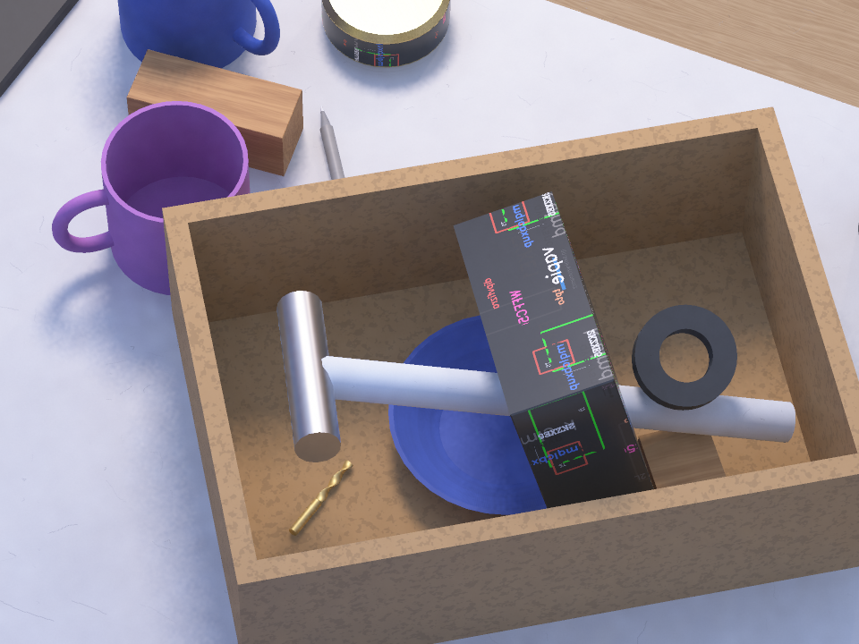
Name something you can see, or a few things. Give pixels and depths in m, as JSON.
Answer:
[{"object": "mug", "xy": [155, 178], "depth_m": 2.331}]

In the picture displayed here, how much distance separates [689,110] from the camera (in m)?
2.372

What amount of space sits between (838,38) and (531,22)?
954mm

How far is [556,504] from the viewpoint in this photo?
83.74 inches

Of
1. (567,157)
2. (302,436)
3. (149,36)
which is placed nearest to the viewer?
(302,436)

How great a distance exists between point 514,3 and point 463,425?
0.330 m

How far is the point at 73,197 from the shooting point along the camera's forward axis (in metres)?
2.332

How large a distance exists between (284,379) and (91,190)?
191mm

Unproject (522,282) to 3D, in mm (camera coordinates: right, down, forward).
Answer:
(54, -23, 2136)

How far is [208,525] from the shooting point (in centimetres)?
220.8

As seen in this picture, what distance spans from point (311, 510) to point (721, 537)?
0.838 feet

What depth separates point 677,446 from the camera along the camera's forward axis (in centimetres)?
218.8

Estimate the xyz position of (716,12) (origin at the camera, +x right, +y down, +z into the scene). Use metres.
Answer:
(0.263, -0.284, 3.324)

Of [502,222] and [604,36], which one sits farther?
[604,36]

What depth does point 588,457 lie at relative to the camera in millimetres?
2105

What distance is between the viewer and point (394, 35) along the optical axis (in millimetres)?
2359

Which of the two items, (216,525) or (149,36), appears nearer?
(216,525)

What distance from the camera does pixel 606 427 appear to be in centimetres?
209.0
